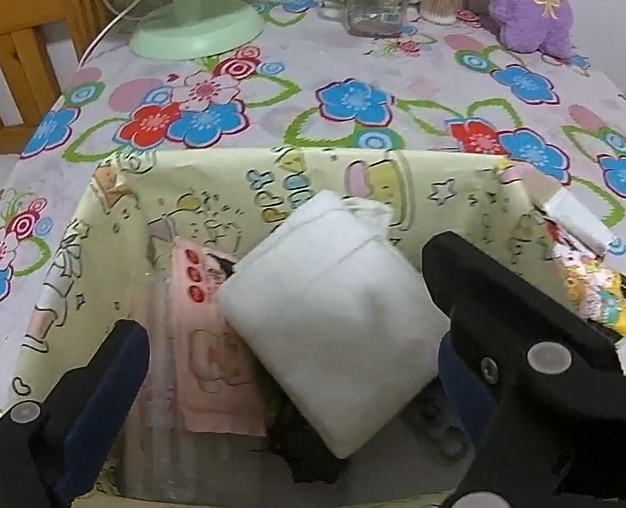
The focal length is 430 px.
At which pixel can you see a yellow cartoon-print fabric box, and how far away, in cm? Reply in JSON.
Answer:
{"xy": [217, 177], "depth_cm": 18.6}

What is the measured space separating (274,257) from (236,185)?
0.043 m

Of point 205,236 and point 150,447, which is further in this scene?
point 205,236

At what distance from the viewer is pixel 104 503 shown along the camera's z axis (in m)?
0.098

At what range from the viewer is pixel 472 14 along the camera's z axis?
0.555 m

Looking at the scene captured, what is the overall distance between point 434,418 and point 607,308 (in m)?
0.133

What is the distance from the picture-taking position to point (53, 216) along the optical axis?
11.27 inches

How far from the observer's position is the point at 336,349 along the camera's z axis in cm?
15.5

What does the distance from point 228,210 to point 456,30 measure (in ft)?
1.580

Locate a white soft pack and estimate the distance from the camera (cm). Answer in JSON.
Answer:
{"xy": [329, 323], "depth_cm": 15.8}

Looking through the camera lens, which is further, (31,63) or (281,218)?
(31,63)

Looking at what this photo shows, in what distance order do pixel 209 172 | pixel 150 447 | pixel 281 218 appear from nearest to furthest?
1. pixel 150 447
2. pixel 209 172
3. pixel 281 218

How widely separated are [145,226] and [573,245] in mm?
291

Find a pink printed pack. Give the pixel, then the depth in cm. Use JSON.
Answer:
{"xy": [210, 330], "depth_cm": 17.5}

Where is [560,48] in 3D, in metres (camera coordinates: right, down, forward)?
(0.349, -0.273, 0.471)

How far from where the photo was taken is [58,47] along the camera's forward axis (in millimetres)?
553

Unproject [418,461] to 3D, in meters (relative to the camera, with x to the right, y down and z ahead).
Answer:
(0.052, 0.102, 0.188)

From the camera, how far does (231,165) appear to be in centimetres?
18.2

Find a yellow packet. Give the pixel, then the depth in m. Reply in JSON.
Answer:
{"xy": [600, 288], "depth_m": 0.231}

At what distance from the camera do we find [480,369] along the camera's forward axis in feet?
0.234

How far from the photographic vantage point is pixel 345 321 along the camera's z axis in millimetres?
158
